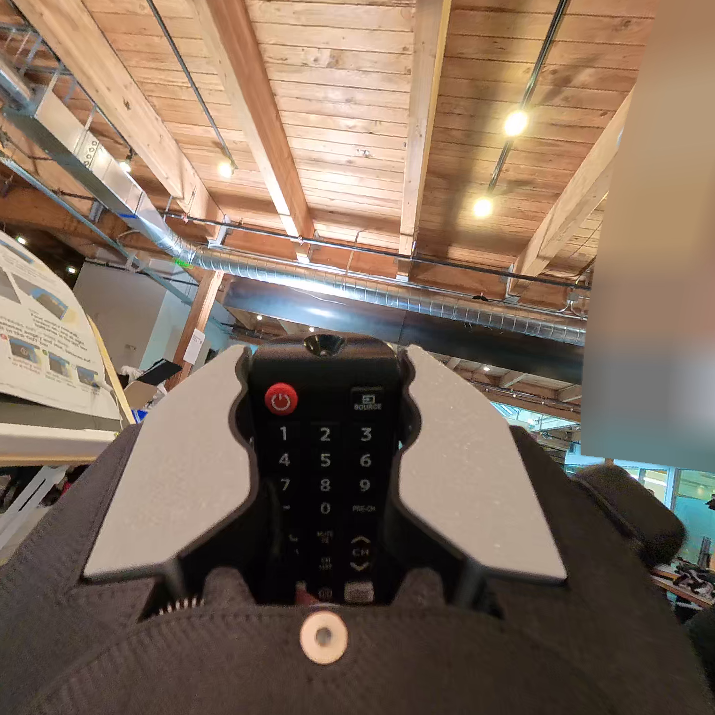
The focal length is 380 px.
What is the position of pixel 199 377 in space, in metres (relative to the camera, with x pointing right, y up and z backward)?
(-0.045, -0.006, -0.102)

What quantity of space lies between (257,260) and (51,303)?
13.990 ft

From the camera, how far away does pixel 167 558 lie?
2.26 inches

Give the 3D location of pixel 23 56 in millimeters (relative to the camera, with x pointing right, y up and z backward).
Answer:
(-2656, 2377, -2913)

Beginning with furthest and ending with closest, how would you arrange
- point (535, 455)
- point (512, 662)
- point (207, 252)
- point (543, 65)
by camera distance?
1. point (207, 252)
2. point (543, 65)
3. point (535, 455)
4. point (512, 662)

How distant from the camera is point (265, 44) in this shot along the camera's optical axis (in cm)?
264.7

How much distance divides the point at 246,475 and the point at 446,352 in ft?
15.57

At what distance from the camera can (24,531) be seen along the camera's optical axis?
46.9 centimetres

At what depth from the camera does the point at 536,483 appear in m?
0.08

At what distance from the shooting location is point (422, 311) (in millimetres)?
4264

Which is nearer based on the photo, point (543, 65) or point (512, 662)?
point (512, 662)

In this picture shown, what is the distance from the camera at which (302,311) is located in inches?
196.33

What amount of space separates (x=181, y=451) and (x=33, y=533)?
0.03 m

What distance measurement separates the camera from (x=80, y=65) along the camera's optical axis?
2669 mm

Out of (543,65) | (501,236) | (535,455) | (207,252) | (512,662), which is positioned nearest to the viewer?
(512,662)

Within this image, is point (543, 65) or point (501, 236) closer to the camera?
point (543, 65)

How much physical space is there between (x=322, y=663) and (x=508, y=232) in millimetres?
4378

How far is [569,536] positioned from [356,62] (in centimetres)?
324.9

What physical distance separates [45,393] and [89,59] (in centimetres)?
367.3

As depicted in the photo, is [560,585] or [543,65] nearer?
[560,585]

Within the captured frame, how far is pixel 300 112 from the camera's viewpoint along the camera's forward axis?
122.93 inches

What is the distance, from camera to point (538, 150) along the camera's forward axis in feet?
9.86

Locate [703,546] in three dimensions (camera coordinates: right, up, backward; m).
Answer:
(3.062, -1.703, -3.575)
